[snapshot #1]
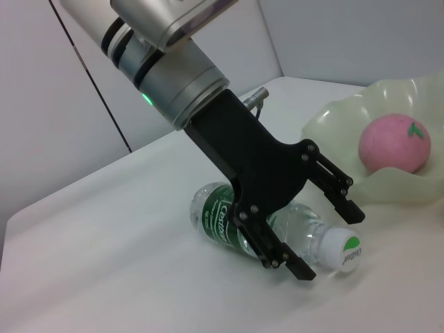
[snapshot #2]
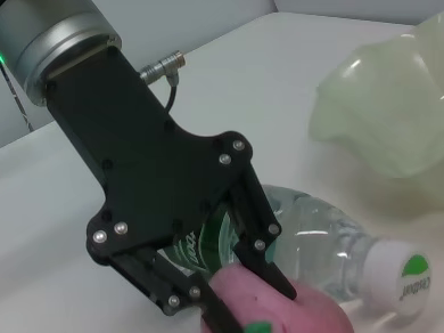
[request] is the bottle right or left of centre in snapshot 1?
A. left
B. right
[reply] B
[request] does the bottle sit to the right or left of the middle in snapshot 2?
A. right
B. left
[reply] A
